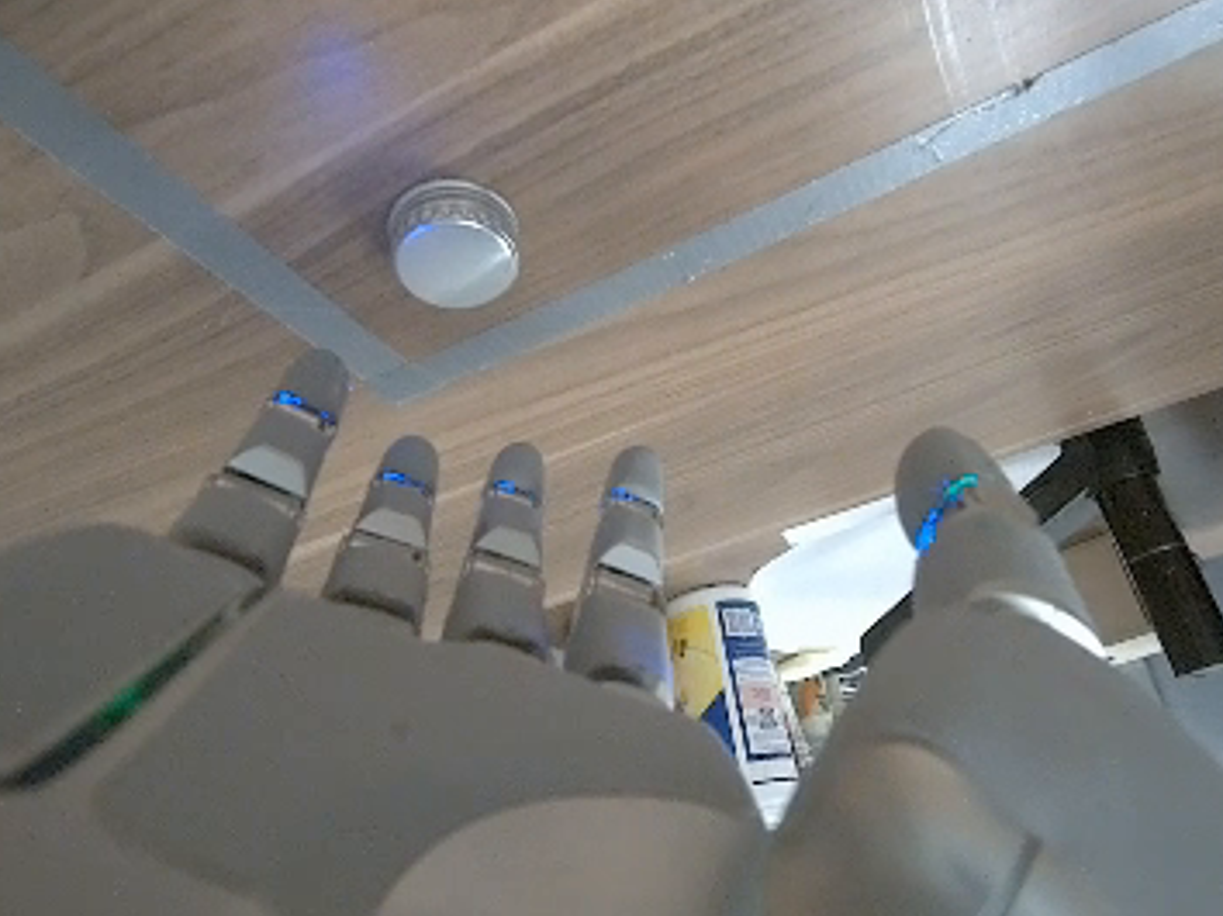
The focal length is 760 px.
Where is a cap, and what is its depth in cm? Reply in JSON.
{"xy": [454, 247], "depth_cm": 22.5}
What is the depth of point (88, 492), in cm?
32.9
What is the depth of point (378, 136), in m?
0.21
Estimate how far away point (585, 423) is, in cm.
34.6
